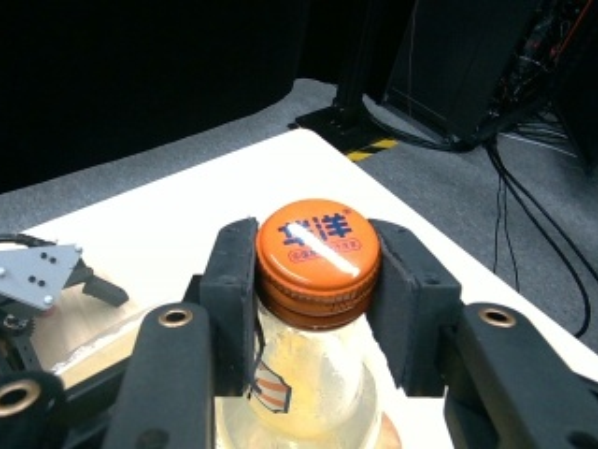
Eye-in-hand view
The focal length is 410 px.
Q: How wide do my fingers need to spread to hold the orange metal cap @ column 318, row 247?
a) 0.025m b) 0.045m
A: a
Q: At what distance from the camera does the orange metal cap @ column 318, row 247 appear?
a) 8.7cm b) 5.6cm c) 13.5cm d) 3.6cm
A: a
